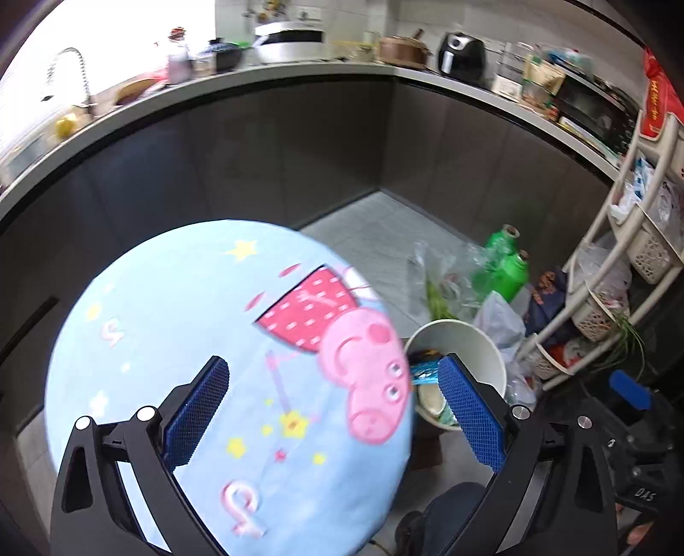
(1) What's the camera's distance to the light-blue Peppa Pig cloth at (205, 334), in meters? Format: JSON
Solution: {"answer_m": 0.297}
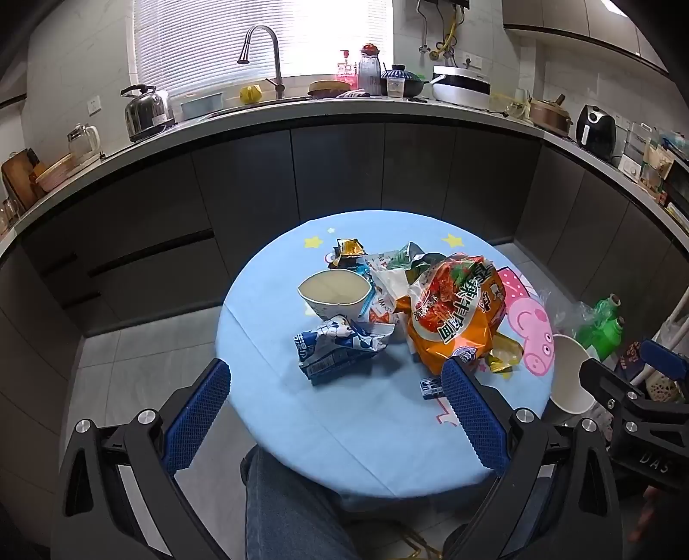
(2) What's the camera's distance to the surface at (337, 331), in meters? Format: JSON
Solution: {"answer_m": 0.288}
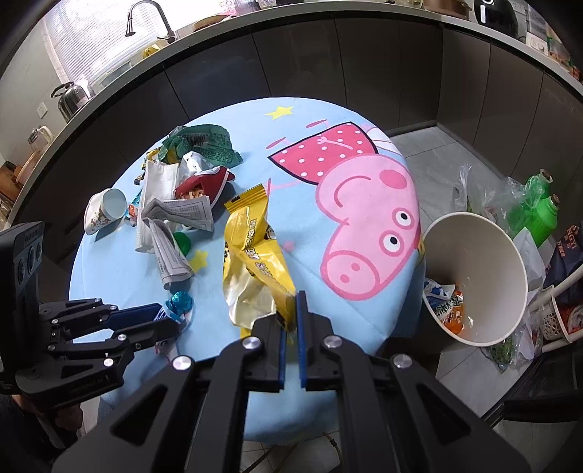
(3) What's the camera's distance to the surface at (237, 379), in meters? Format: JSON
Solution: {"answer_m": 0.060}
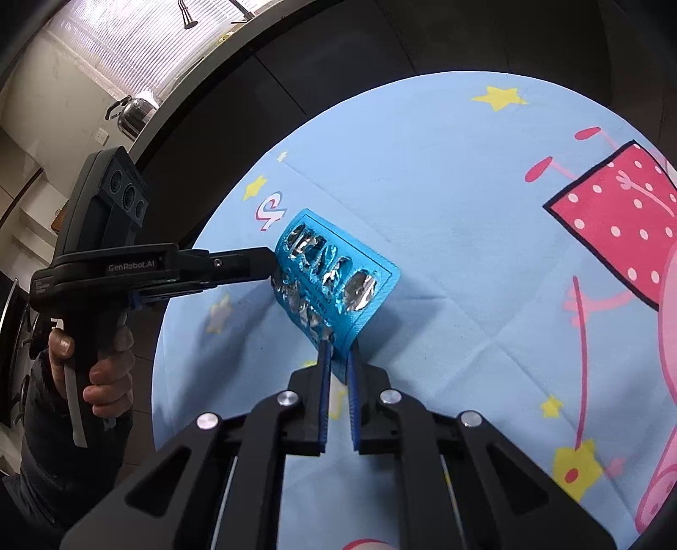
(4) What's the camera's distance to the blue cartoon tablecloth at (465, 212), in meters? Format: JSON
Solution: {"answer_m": 0.134}
